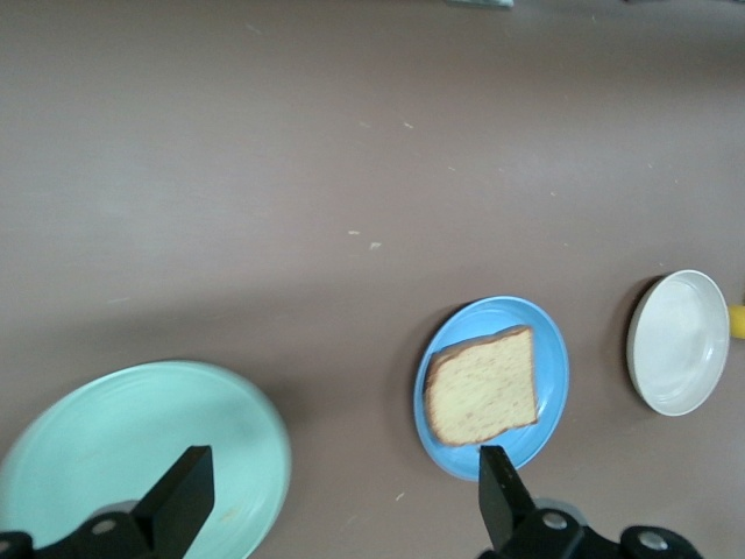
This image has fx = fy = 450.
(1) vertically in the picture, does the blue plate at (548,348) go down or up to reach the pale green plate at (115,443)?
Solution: down
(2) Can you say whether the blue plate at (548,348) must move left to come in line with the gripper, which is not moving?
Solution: yes
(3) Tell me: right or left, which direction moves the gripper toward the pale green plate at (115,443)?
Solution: left
